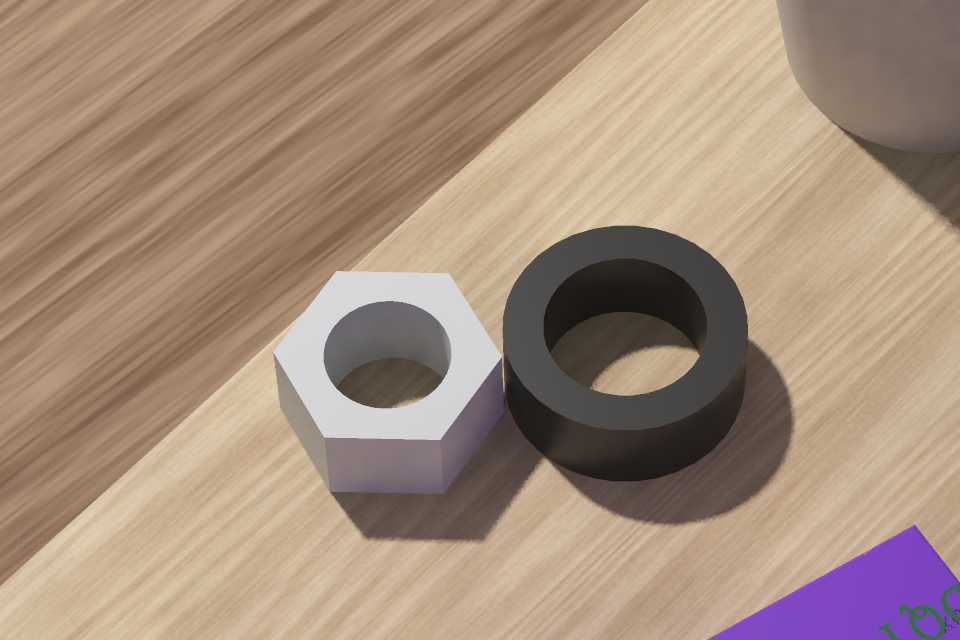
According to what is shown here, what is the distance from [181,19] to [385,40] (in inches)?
1.73

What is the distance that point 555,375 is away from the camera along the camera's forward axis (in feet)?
2.50

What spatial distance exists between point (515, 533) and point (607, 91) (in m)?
0.11

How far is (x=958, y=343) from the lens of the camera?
2.577ft

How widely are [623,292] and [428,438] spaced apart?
0.06 m

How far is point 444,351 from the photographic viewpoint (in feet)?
2.54

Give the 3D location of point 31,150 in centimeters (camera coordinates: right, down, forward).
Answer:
(-9.3, -3.5, 81.8)

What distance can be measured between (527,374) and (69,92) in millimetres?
129

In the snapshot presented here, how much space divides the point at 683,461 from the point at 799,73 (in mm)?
95

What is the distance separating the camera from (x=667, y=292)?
0.78 meters

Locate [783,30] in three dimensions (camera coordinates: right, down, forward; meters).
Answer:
(0.063, -0.060, 0.813)

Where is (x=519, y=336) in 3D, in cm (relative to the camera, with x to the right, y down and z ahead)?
(0.8, 0.3, 76.6)

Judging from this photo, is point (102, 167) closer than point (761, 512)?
No

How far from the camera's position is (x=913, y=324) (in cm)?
78.8

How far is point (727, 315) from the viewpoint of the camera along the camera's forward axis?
76.8 centimetres

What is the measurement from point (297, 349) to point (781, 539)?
0.330 ft

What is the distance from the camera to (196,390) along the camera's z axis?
0.78m

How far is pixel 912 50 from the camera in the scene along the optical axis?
2.535 feet

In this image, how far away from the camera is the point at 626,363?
785 millimetres
